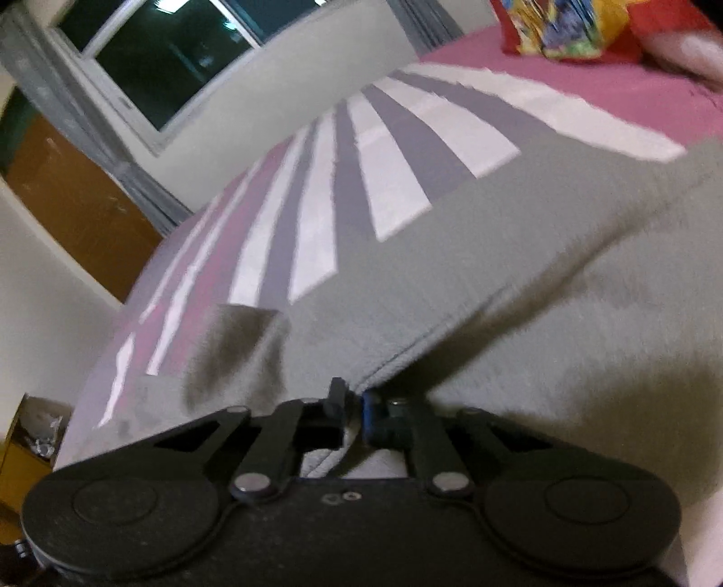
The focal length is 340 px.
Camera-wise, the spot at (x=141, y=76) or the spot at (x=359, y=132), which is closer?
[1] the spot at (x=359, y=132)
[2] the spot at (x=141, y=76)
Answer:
[1] the spot at (x=359, y=132)
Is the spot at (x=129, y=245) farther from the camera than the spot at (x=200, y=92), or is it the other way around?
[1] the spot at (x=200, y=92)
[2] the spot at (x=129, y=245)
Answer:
[2] the spot at (x=129, y=245)
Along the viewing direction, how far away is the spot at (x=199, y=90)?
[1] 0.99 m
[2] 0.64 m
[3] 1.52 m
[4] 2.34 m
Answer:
[3] 1.52 m
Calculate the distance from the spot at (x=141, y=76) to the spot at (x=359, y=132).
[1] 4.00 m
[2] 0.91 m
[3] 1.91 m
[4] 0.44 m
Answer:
[3] 1.91 m
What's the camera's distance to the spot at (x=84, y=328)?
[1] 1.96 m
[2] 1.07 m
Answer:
[1] 1.96 m
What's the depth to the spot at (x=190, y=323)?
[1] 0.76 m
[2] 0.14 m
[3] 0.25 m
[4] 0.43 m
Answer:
[4] 0.43 m
